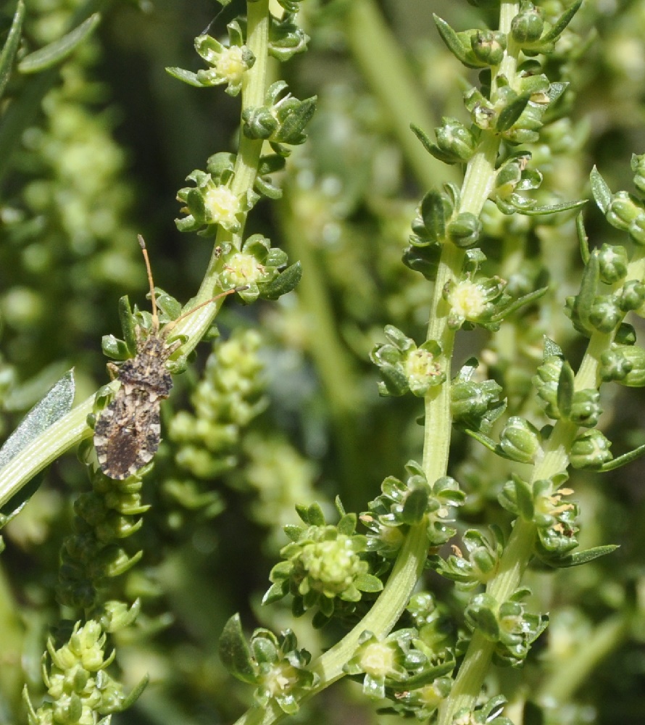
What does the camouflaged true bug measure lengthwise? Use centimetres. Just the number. 1.3
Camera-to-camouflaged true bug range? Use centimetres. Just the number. 8.7
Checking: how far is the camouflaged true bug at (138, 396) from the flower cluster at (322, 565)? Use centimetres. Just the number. 2.0
